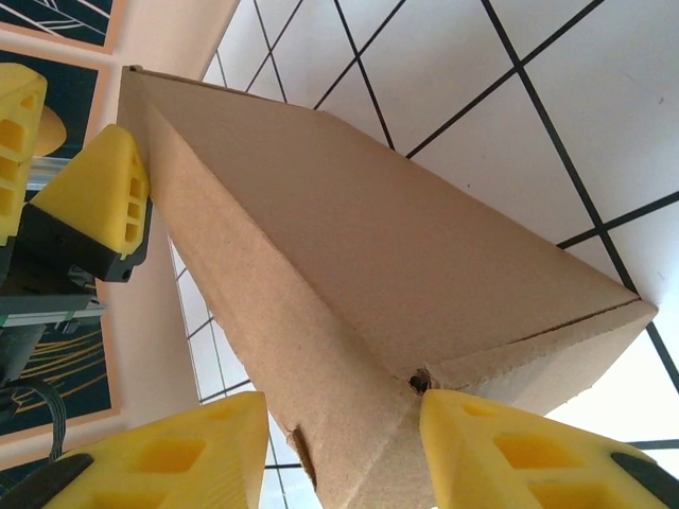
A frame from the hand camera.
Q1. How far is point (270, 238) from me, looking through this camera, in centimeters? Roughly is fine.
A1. 13 cm

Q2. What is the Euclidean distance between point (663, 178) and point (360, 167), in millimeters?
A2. 139 mm

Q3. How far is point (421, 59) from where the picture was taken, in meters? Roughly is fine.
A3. 0.28 m

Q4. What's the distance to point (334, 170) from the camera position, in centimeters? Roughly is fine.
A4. 20 cm

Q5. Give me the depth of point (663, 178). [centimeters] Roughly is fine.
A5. 18 cm

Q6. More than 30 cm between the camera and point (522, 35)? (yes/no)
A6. no

